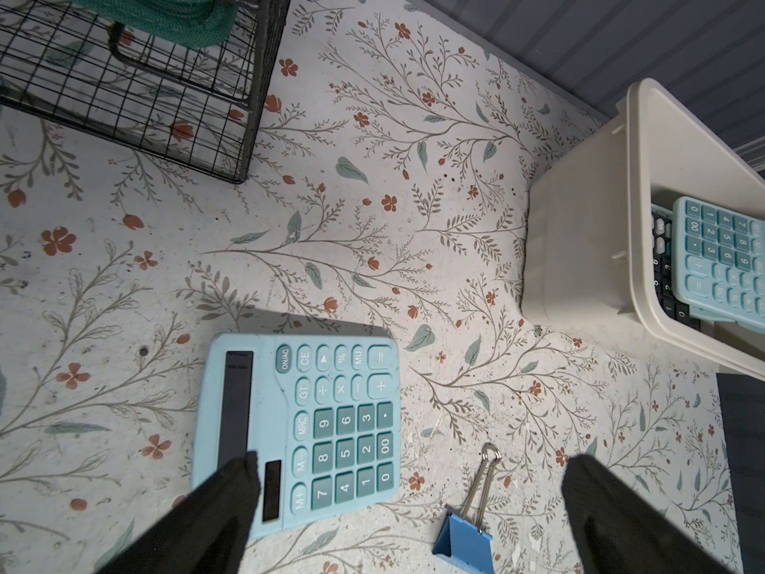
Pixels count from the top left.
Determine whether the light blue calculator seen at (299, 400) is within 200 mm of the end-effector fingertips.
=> Yes
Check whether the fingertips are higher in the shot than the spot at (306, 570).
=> Yes.
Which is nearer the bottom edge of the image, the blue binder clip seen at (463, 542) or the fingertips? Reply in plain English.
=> The blue binder clip seen at (463, 542) is closer to the bottom edge than the fingertips.
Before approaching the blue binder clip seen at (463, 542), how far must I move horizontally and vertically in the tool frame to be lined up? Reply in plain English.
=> In the gripper's own frame, pointing the fingers straight at the blue binder clip seen at (463, 542) calls for a shift of 47 mm right and 210 mm down.
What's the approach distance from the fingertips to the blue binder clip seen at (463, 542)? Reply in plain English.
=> Projected onto the approach axis, the distance from the fingertips to the blue binder clip seen at (463, 542) comes to 89 mm.
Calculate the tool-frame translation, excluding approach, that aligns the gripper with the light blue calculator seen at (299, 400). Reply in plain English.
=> To center the light blue calculator seen at (299, 400) on the tool axis, the gripper moves 75 mm left and 79 mm down.
